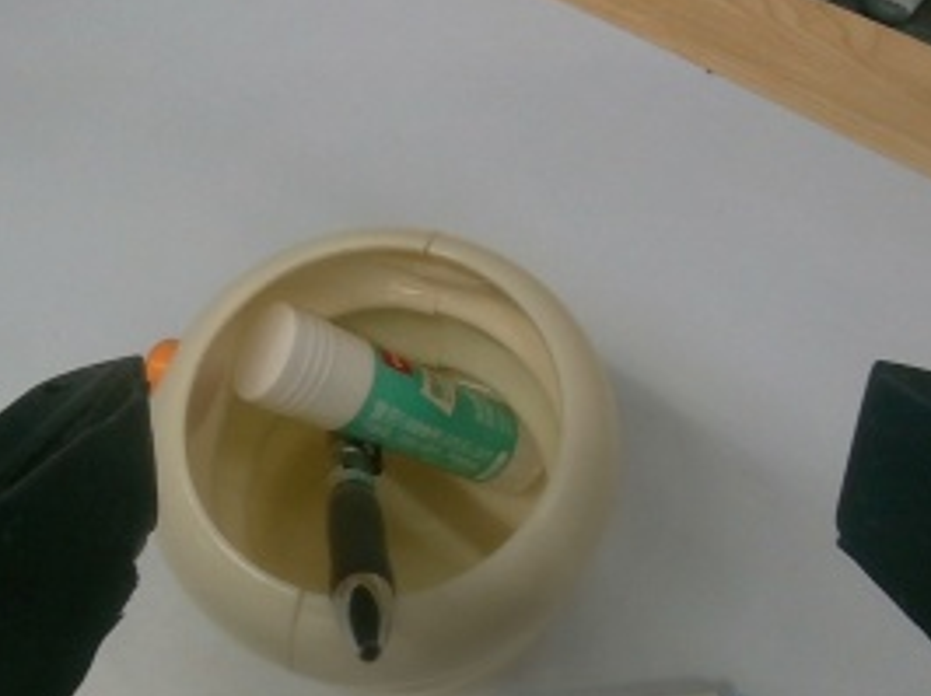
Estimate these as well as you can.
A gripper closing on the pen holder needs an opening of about 9.6 centimeters.
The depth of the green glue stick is 18.0 centimeters.
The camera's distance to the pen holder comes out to 20.1 centimeters.
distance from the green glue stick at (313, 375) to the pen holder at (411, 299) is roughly 3.7 centimeters
